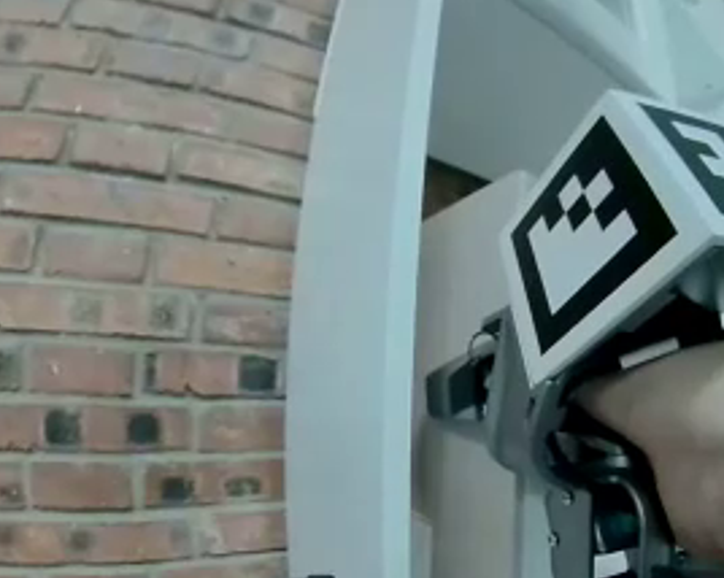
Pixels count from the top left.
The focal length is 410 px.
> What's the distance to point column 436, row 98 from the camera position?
about 41.7 centimetres
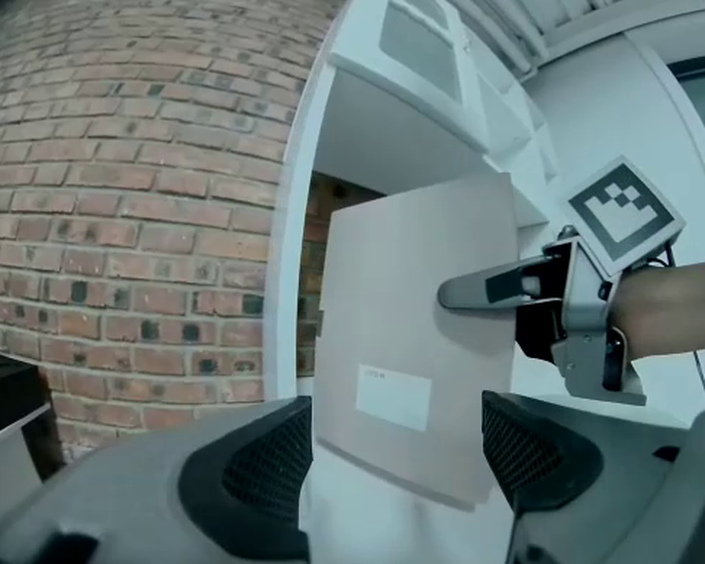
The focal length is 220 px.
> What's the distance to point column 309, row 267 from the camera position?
about 50.0 centimetres
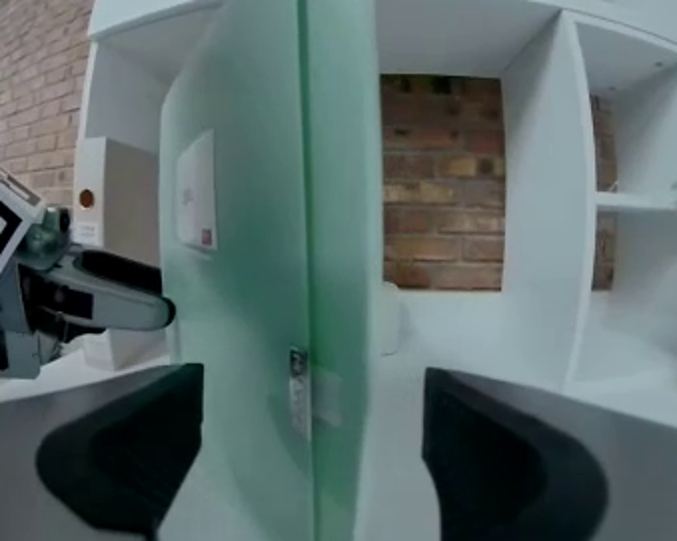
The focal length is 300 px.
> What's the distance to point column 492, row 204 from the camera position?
about 60.1 centimetres
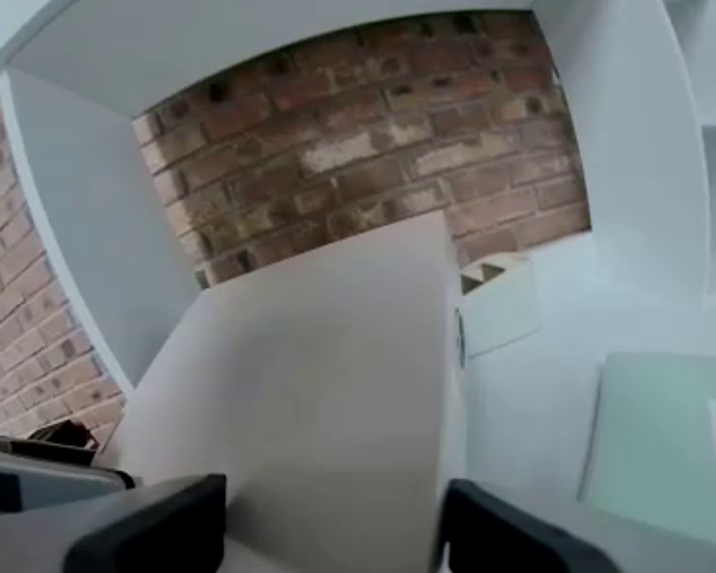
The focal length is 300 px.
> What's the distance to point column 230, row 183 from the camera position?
about 47.4 centimetres
